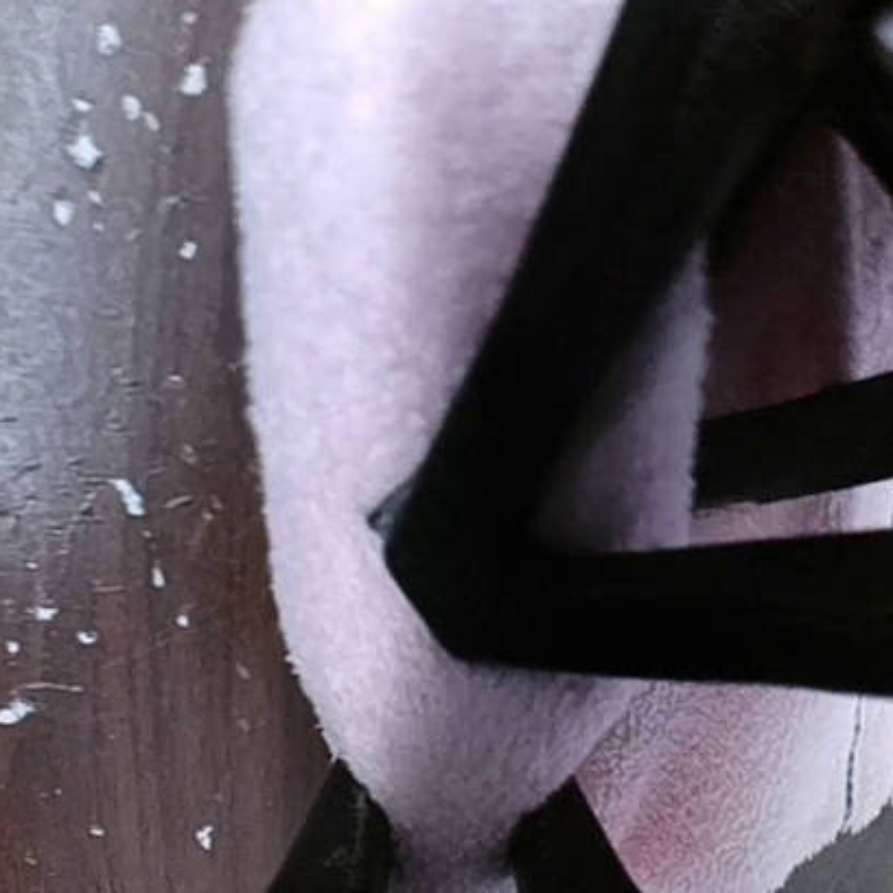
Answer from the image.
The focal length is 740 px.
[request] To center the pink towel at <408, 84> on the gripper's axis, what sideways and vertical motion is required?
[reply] left 0.5 centimeters, up 8.4 centimeters
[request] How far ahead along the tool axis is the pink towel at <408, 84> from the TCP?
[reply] 2.1 centimeters
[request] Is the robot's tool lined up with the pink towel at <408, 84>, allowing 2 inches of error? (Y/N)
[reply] N
